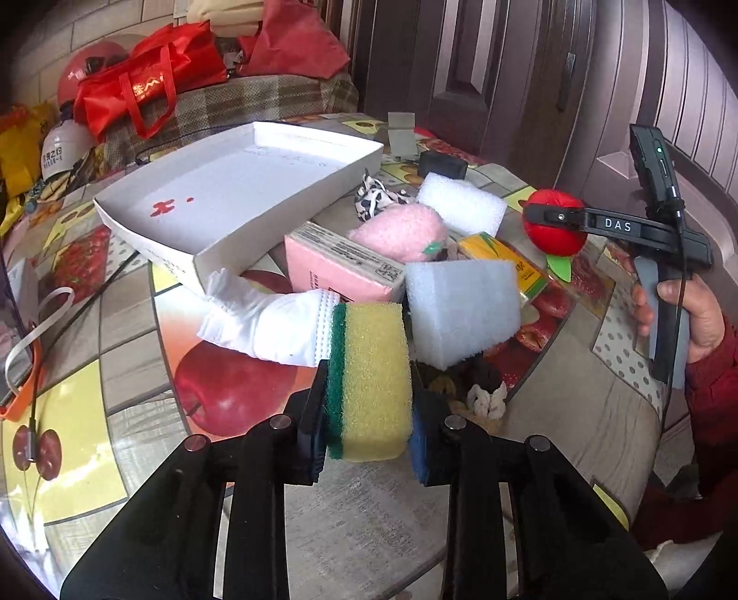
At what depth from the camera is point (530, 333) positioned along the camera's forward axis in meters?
0.191

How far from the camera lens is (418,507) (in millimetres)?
109

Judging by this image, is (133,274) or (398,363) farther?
(133,274)

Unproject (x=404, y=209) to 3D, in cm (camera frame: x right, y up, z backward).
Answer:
(2.6, 6.3, -18.5)

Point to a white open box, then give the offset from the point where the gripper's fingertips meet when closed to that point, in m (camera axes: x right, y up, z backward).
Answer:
[231, 194], offset (-0.153, 0.157, -0.151)

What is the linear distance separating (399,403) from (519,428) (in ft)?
0.334

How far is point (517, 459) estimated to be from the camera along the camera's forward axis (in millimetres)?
66

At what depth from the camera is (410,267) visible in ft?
0.455

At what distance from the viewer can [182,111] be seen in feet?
1.552

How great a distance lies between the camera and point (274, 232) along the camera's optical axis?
22.2cm

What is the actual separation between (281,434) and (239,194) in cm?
29.0

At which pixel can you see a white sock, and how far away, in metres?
(268, 323), 0.141 metres

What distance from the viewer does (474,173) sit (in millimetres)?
416

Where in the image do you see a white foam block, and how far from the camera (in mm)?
(461, 309), 134 mm

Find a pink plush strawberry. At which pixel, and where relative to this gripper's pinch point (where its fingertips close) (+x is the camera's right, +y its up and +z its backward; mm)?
[401,231], offset (23, 80, -47)

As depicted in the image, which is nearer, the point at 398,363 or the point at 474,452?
the point at 474,452

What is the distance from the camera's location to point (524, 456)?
0.210ft

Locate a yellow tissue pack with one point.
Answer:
(503, 254)

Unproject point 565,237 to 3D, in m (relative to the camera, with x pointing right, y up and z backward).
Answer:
(0.175, 0.056, -0.200)

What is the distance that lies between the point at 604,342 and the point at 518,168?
1.599 feet

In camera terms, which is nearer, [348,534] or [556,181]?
[348,534]

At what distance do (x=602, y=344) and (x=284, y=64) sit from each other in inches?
33.99

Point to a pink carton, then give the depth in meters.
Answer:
(342, 268), 0.148 meters
